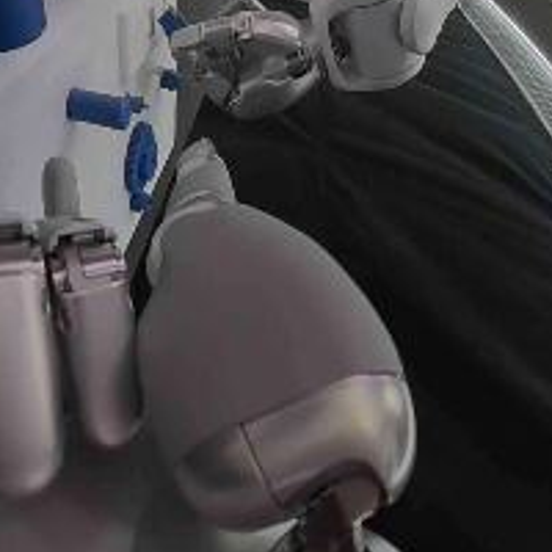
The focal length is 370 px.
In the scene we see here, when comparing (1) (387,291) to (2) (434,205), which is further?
(2) (434,205)

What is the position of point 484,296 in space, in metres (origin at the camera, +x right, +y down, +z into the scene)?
(0.592, 0.067, 1.016)

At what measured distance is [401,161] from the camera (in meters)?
1.284

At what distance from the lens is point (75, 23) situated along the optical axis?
17.3 centimetres

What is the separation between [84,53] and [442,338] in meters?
0.933

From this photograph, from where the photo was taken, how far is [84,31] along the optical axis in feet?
0.603

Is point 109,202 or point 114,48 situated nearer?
point 114,48

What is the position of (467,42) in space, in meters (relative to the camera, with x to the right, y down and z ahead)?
(1.395, -1.165, 2.256)

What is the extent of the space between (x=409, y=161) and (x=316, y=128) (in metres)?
0.350

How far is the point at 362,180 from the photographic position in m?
1.182

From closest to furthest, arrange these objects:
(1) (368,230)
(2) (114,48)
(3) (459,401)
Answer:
(2) (114,48), (3) (459,401), (1) (368,230)

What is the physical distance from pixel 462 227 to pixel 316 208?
49.6 cm

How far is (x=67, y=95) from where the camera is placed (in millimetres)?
181

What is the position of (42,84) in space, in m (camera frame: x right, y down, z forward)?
(-0.119, -0.079, 0.156)

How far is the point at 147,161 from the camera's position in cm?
34.2

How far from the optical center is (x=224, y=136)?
1.166 metres

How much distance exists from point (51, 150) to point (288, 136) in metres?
1.115

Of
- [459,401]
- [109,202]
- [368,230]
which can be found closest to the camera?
[109,202]

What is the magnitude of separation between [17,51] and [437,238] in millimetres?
1150

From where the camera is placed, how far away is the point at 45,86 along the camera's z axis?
15.8 cm

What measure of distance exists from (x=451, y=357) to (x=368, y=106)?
89.8 cm

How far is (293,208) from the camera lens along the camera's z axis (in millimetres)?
1056

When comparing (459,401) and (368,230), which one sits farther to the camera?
(368,230)
